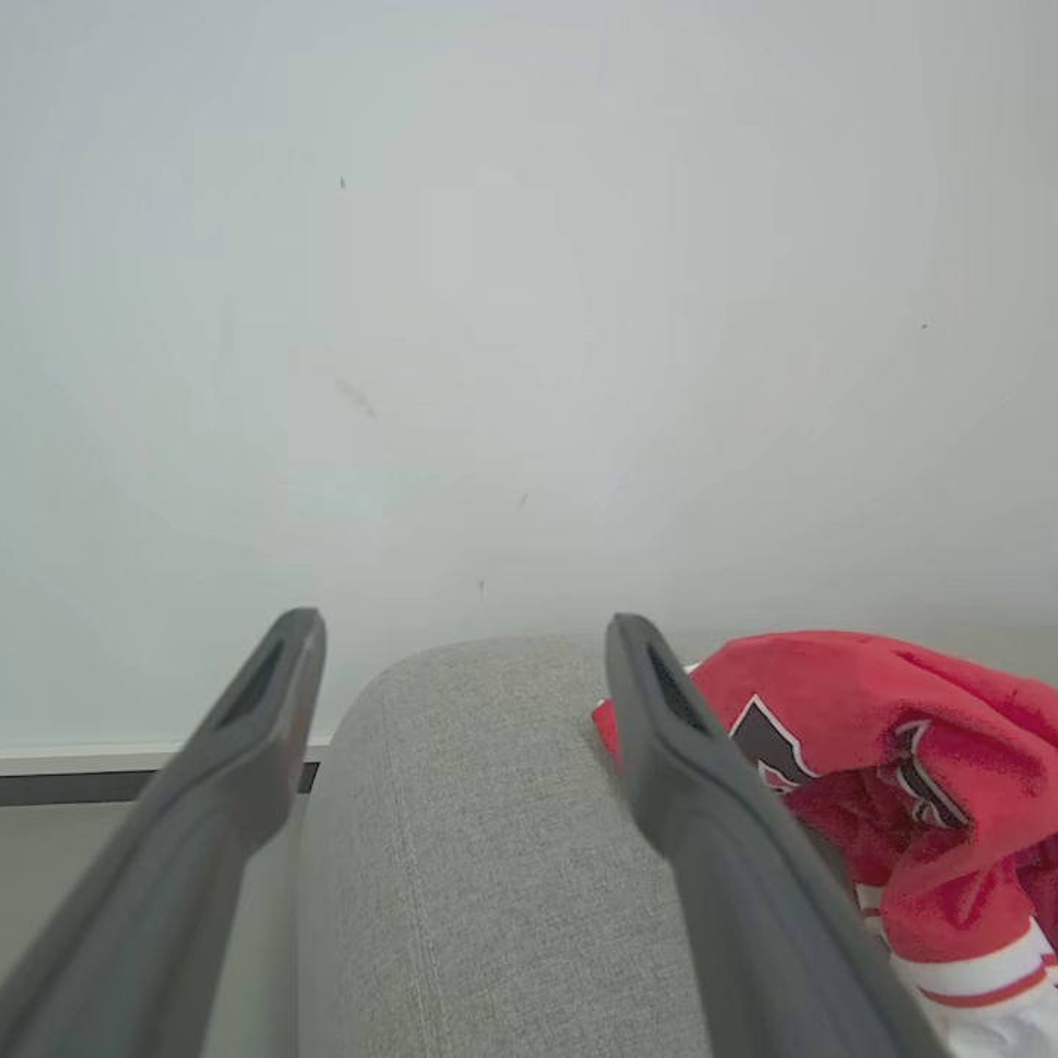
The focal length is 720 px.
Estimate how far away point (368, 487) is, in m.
0.648
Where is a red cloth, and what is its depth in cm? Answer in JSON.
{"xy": [1001, 805], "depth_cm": 18.4}
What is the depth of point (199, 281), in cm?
54.5
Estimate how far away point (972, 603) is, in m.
0.866
